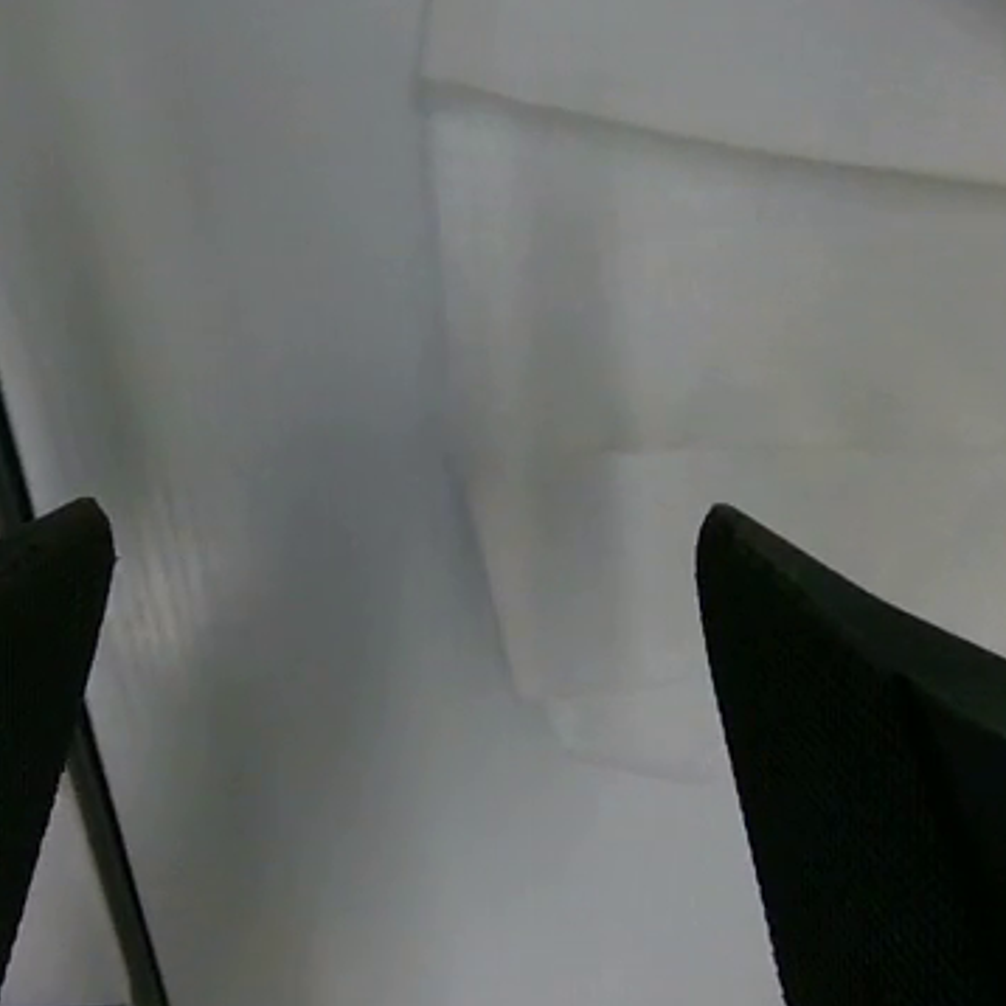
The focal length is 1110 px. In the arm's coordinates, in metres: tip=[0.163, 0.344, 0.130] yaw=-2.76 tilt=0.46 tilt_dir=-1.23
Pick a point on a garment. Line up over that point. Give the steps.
Garment: pixel (872, 54)
Going straight down, the gripper lands at: (411, 262)
Gap right in the image ≈ 0.100 m
Gap up in the image ≈ 0.047 m
Image right, in the arm's axes = (cos(yaw), sin(yaw)) = (cos(-2.76), sin(-2.76)) = (-0.928, -0.372)
Image up, in the arm's axes = (-sin(yaw), cos(yaw)) = (0.372, -0.928)
Move = gap right × image right + gap up × image up = 0.100 × (-0.928, -0.372) + 0.047 × (0.372, -0.928) = (-0.075, -0.081) m
New position = tip + move = (0.163, 0.344) + (-0.075, -0.081) = (0.088, 0.263) m
Length of the move = √((-0.075)² + (-0.081)²) = 0.110 m
Lined up already (within 0.02 m)? 0.110 ≥ 0.02, so no
